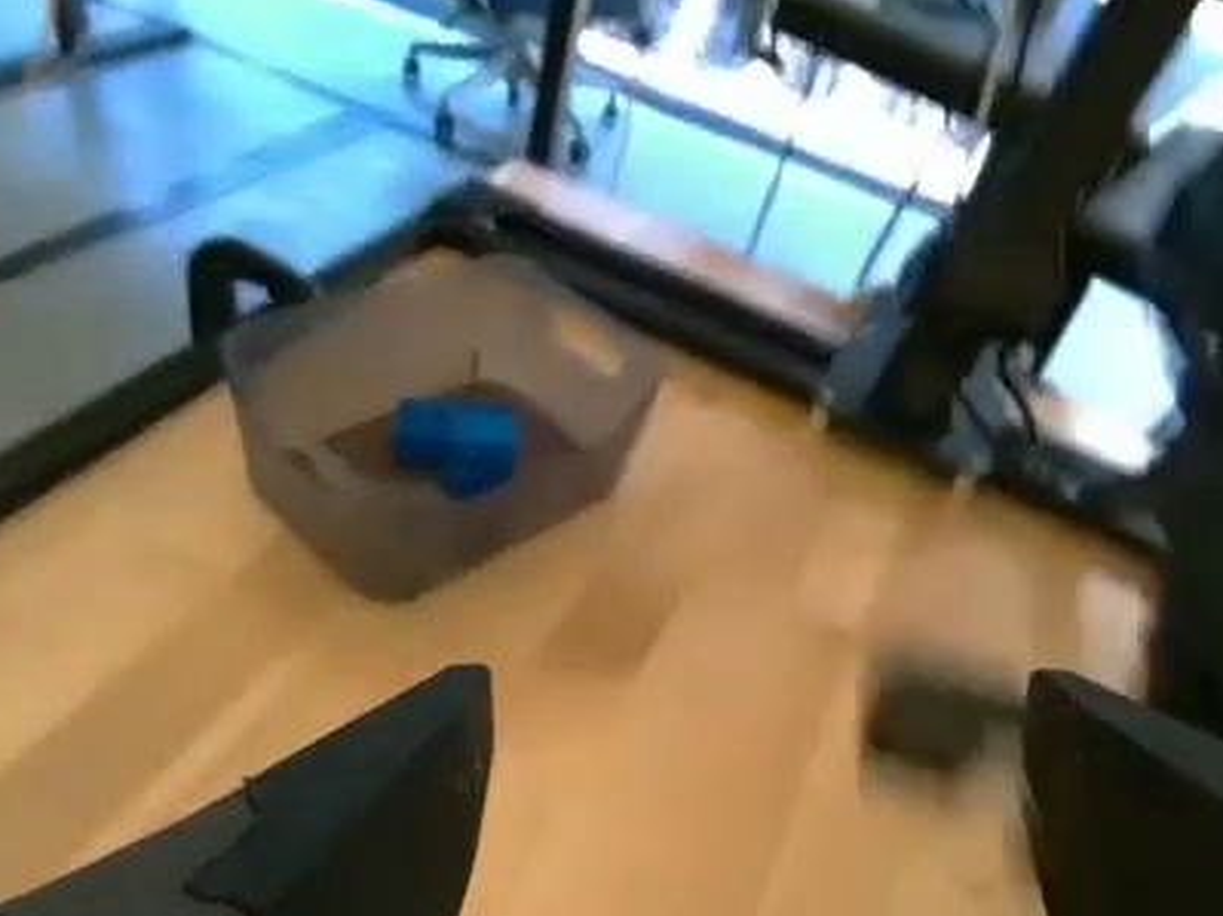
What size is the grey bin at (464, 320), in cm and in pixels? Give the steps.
Actual size ≈ 22.4 cm
Opposite edges: (257, 495), (611, 318)
Apparent size = √((611 − 257)² + (495 − 318)²) = 396 px
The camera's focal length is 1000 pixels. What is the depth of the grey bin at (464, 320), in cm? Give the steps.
Distance = focal length × actual size / apparent size = 1000 × 22.4 / 396 = 56.6 cm
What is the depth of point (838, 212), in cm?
319.9
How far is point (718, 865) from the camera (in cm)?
43.5
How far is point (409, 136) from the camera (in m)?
3.158
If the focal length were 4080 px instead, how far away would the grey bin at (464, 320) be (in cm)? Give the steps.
Distance = focal length × actual size / apparent size = 4080 × 22.4 / 396 = 230.8 cm
